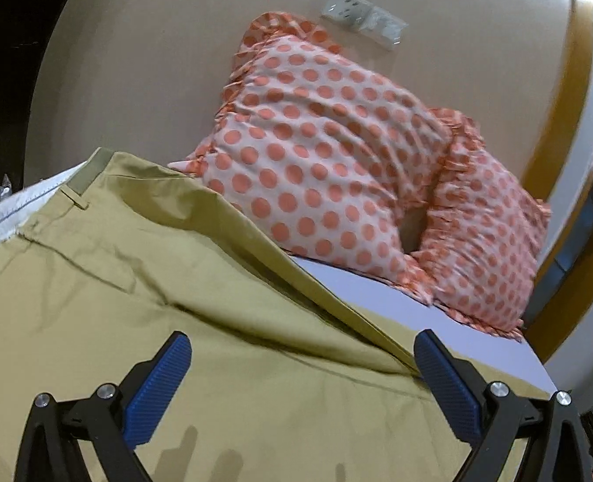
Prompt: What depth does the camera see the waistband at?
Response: 11.4 inches

